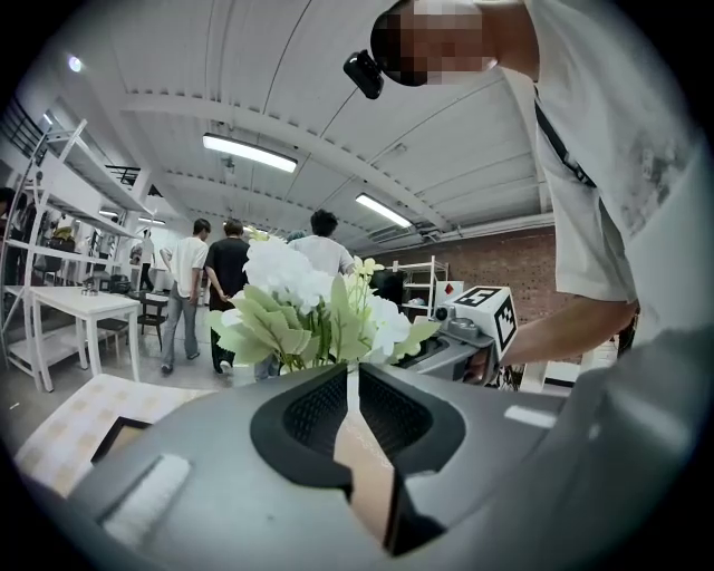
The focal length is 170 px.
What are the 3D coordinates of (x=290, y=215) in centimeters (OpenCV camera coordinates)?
(-173.3, -178.7, 420.3)

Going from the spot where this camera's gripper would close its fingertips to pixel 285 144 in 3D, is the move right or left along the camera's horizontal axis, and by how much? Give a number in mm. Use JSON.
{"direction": "left", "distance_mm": 1009}

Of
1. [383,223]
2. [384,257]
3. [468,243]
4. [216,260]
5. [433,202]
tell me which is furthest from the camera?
[384,257]

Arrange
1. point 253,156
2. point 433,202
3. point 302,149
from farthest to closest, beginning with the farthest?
1. point 433,202
2. point 302,149
3. point 253,156

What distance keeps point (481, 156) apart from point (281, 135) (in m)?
2.491

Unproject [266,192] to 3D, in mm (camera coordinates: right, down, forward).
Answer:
(-1955, -1976, 3197)

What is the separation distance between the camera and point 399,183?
2476 millimetres

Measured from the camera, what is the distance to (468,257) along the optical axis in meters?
3.245

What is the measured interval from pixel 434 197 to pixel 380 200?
3.301ft

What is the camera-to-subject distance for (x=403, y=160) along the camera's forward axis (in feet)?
6.494

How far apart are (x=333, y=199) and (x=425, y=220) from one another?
6.798 ft

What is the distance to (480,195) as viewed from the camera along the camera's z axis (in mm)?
2215

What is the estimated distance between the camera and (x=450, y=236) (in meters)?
3.351

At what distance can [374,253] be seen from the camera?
5.394 meters

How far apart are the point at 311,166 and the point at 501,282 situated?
4.022m

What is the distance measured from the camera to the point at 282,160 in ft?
5.830

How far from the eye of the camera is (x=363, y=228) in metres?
4.446

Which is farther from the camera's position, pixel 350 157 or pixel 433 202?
pixel 433 202

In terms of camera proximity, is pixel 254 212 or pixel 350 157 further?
pixel 254 212

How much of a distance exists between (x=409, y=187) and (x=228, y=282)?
2.889 metres

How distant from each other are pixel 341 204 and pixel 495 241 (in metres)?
3.335

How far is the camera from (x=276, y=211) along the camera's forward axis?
13.111 ft

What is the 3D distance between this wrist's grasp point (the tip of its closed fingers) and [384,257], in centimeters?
523.2

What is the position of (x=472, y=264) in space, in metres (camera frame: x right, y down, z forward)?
(2.504, -0.365, 3.155)

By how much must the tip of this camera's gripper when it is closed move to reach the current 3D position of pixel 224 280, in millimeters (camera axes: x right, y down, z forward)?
(-1216, -67, 1226)

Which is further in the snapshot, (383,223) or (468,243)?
(383,223)
